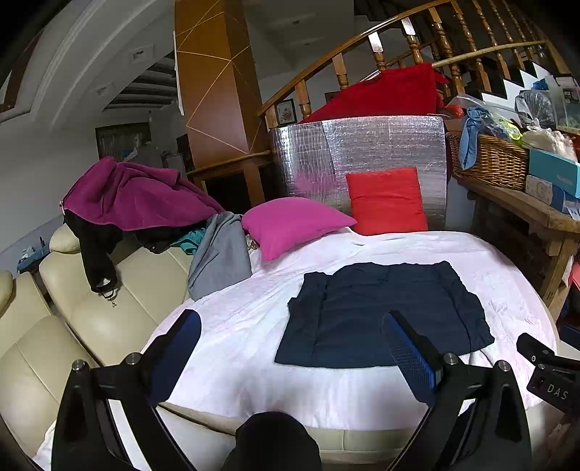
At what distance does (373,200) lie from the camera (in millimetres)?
1076

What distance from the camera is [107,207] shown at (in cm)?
55.0

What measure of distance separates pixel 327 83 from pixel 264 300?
3710 mm

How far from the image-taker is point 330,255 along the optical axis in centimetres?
85.1

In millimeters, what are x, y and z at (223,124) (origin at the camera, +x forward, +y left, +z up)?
(954, 327, 613)

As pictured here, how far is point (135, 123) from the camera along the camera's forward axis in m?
3.240

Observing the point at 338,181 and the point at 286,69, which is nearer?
the point at 338,181

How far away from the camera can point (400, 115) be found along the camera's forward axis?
3.040 ft

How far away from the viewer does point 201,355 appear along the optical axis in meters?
0.527

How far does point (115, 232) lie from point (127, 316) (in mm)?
307

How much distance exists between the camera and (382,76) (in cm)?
87.0

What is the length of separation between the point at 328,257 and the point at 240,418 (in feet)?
2.085

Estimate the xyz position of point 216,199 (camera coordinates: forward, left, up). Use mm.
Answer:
(1142, 393, 264)

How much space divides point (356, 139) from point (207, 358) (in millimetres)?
1187

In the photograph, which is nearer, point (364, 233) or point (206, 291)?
point (206, 291)

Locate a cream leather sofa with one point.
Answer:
(91, 319)

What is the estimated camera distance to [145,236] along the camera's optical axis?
719 mm

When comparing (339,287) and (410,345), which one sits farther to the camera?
(339,287)
